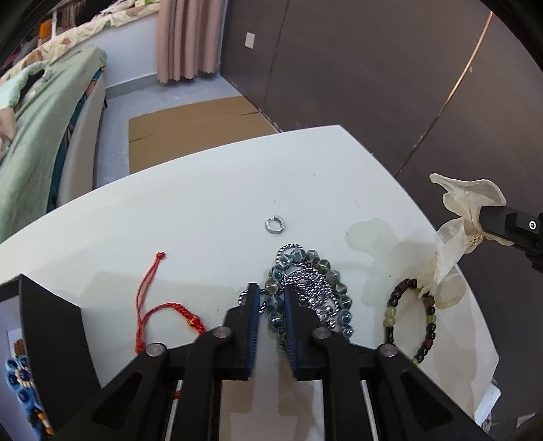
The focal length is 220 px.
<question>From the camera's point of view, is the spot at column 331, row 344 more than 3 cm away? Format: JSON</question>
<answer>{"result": true}</answer>
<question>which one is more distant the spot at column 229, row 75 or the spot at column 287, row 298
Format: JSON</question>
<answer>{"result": "spot at column 229, row 75"}</answer>
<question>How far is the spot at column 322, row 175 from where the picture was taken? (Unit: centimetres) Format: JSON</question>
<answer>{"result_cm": 19.4}</answer>
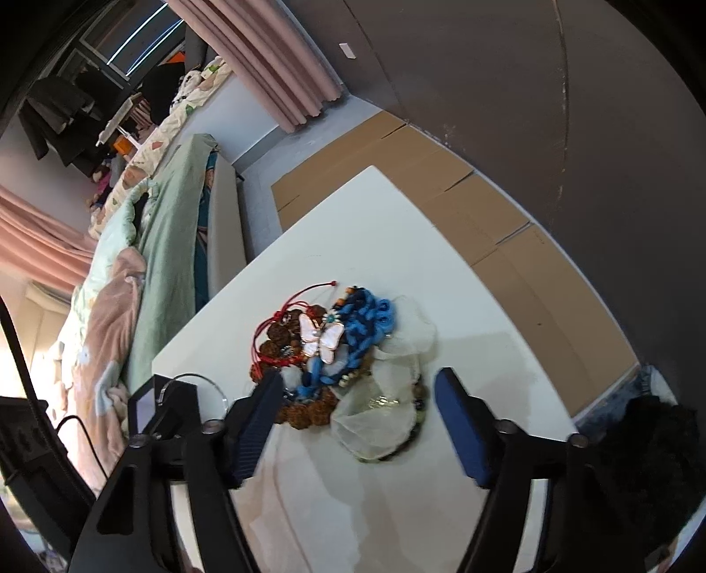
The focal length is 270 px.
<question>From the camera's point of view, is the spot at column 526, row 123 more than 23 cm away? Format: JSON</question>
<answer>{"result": true}</answer>
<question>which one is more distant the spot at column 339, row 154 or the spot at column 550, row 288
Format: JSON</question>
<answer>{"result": "spot at column 339, row 154"}</answer>
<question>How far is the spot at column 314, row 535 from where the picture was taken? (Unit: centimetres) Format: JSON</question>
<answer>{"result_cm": 15.3}</answer>
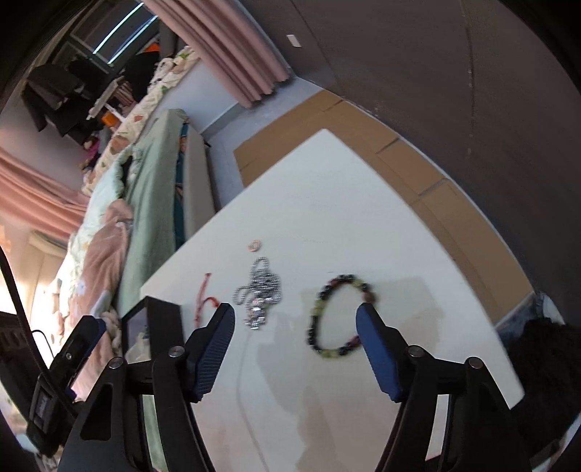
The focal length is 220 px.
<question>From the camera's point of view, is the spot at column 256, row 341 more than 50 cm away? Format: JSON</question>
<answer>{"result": false}</answer>
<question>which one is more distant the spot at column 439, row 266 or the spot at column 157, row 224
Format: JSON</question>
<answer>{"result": "spot at column 157, row 224"}</answer>
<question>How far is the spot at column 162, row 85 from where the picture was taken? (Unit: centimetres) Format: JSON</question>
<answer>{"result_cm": 103.0}</answer>
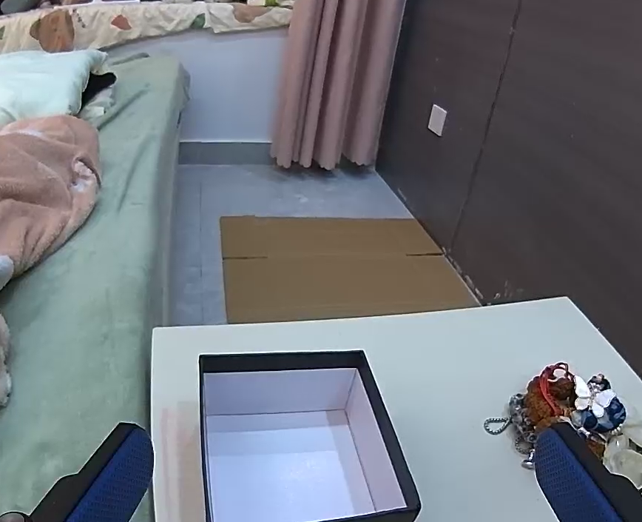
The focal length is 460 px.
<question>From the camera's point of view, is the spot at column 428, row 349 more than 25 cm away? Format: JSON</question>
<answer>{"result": true}</answer>
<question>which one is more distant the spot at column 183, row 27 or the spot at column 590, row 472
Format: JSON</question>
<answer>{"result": "spot at column 183, row 27"}</answer>
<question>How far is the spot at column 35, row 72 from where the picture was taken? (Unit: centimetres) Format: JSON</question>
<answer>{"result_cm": 70.5}</answer>
